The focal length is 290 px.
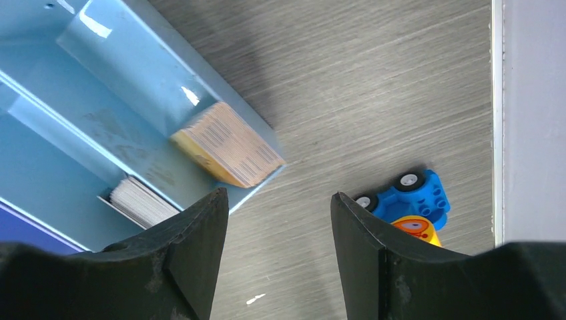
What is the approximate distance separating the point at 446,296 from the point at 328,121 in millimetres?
214

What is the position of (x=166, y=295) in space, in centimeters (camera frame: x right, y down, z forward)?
(-2.9, 3.3, 7.0)

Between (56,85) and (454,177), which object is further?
(454,177)

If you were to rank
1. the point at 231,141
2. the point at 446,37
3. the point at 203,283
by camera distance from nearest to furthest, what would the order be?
the point at 203,283, the point at 231,141, the point at 446,37

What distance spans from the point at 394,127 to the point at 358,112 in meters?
0.038

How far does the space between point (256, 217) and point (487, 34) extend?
0.260 metres

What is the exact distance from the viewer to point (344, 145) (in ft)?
0.872

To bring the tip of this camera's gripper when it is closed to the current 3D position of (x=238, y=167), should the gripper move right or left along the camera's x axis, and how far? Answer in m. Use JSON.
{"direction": "left", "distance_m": 0.026}

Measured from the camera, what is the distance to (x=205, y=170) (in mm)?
236

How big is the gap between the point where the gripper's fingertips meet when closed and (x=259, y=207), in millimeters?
143

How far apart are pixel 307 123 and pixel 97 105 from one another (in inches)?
6.30

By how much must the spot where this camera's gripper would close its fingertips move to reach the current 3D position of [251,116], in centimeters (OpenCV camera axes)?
(-2.0, -4.9, 5.8)

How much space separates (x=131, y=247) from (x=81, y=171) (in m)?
0.223

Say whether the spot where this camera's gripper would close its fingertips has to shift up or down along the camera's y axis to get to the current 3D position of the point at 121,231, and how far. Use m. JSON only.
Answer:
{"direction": "down", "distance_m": 0.040}

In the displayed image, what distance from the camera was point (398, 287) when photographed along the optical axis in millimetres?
61

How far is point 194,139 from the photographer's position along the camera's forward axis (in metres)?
0.171

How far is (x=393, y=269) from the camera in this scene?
64mm

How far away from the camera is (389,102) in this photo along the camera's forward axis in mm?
252

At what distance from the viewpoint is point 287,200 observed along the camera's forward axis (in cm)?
28.7

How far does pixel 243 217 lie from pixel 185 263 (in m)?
0.210

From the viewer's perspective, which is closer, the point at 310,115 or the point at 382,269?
the point at 382,269

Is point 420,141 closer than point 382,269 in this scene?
No

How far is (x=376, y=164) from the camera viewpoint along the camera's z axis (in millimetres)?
277

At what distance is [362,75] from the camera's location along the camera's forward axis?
0.787ft

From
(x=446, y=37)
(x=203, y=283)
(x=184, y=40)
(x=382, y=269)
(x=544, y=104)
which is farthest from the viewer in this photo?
(x=544, y=104)

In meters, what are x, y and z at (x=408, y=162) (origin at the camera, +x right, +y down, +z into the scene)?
(0.120, 0.001, 0.279)

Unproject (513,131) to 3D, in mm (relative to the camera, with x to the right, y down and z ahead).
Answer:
(219, -28, 273)
